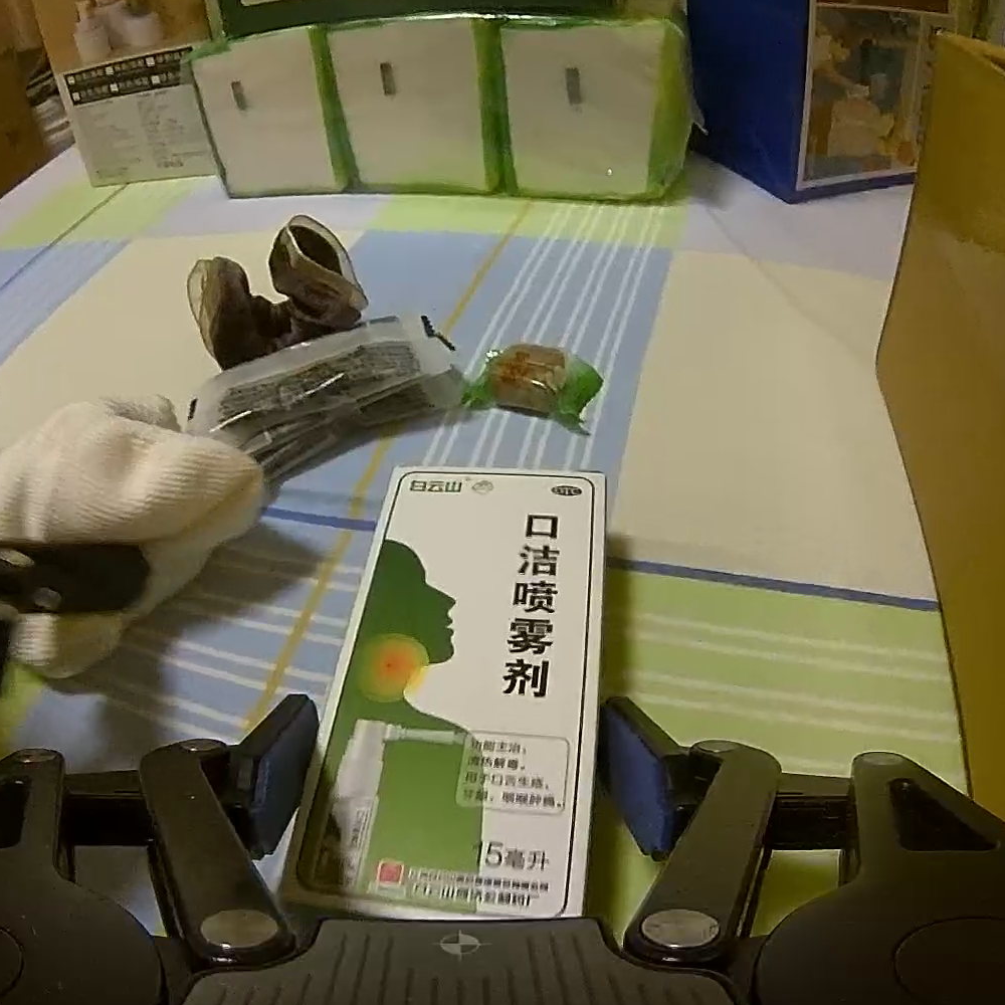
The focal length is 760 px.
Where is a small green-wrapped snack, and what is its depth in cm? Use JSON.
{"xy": [530, 378], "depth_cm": 23.4}
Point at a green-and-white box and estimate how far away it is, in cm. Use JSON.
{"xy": [451, 782], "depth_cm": 12.3}
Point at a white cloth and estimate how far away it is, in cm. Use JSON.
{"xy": [111, 468], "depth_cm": 17.7}
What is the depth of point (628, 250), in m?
0.308
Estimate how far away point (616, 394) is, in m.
0.247
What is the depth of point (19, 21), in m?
1.255
